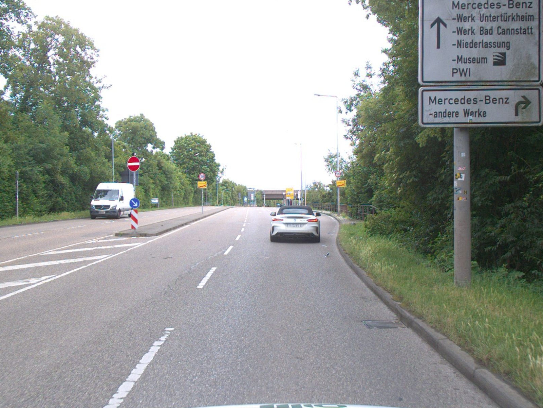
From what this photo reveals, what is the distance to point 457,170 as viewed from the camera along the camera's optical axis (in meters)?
12.8

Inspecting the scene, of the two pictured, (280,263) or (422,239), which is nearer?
(280,263)

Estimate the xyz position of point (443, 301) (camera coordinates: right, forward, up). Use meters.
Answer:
(2.17, 6.90, -1.17)

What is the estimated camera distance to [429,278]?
9.30m

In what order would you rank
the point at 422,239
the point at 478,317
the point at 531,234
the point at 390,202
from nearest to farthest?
1. the point at 478,317
2. the point at 531,234
3. the point at 422,239
4. the point at 390,202

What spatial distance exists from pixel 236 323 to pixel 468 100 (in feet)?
16.3

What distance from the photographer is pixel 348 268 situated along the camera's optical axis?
11.9 m

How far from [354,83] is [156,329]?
27.2 meters

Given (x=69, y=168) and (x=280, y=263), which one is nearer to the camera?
(x=280, y=263)

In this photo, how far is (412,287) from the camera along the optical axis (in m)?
8.16

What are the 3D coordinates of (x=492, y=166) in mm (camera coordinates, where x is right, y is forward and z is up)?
(5390, 13299, 861)

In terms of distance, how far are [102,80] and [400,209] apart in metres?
34.2

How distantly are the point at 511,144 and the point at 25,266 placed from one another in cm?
1058

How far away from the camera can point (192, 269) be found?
37.4 ft

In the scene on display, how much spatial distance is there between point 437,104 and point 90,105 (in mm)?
40538

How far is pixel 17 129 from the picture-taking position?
34900 millimetres

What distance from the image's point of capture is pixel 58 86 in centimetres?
4161

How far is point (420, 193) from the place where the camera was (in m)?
14.5

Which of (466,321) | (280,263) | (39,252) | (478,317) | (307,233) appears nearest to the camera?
(466,321)

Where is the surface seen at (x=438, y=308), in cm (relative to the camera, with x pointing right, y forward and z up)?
(198, 648, -118)

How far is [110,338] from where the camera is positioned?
19.6 feet

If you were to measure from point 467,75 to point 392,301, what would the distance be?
3.58m

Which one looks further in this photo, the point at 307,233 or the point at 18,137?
the point at 18,137
